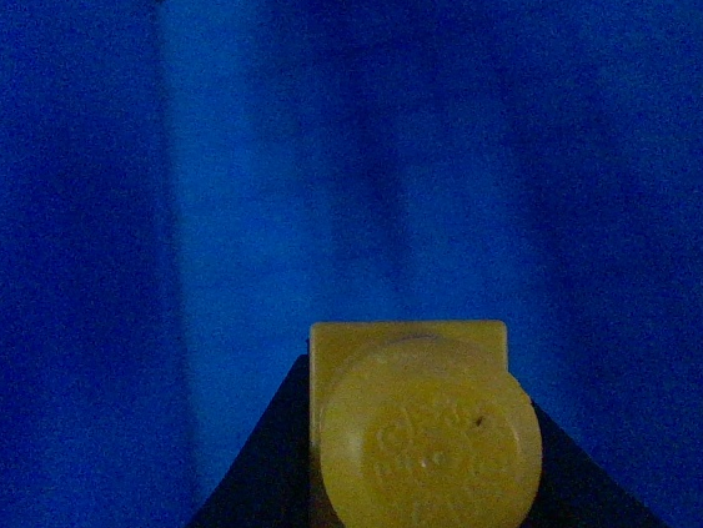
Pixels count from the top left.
Now determine: the spot at (302, 317) or the yellow block @ (425, 433), which is farther from the camera?
The spot at (302, 317).
What's the range from the camera to the spot at (310, 202)?
About 23 centimeters.
dist the yellow block @ (425, 433) to the spot at (686, 11)?
About 26 centimeters.
Range to the spot at (686, 11)?
About 23 centimeters.
Find how much deeper the spot at (555, 8) is than the spot at (687, 442) in this image.
About 4 centimeters.
How much extra distance from the camera does the spot at (260, 331) have compared with the spot at (357, 327)?
About 13 centimeters.
